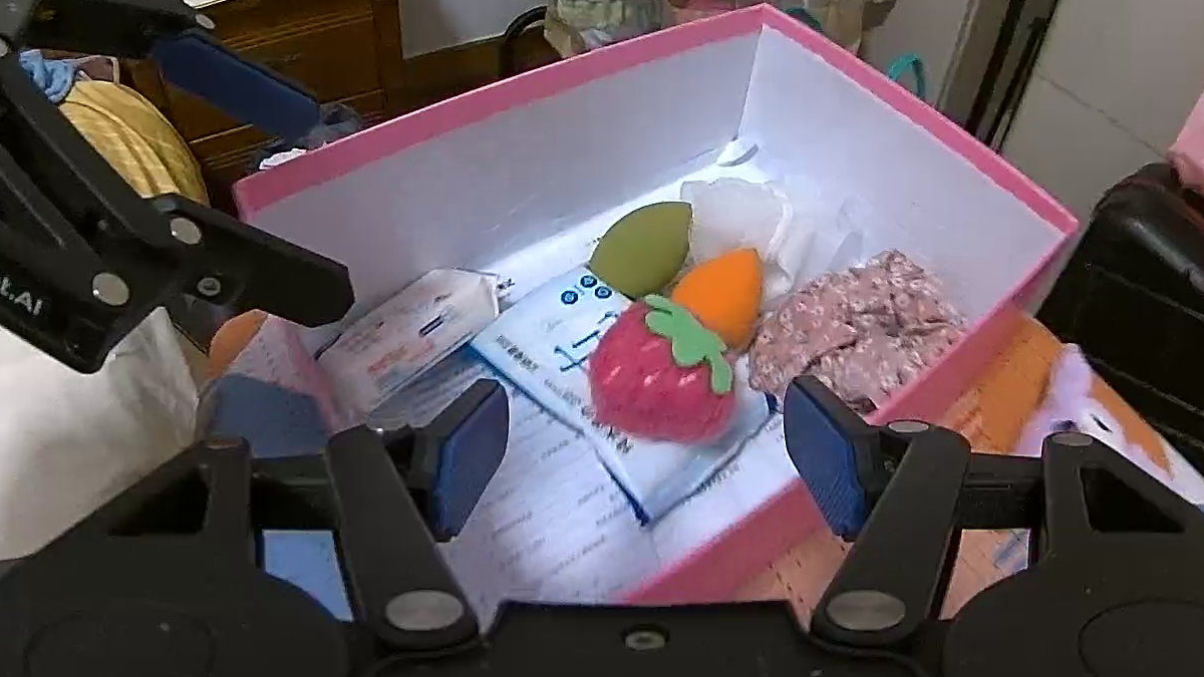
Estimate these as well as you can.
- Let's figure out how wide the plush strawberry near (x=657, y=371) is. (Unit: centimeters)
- 5.4 cm.
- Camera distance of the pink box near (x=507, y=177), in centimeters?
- 34.0 cm.
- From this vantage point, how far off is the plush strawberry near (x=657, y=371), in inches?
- 10.6 in.
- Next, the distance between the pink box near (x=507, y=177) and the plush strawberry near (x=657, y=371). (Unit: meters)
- 0.124 m.
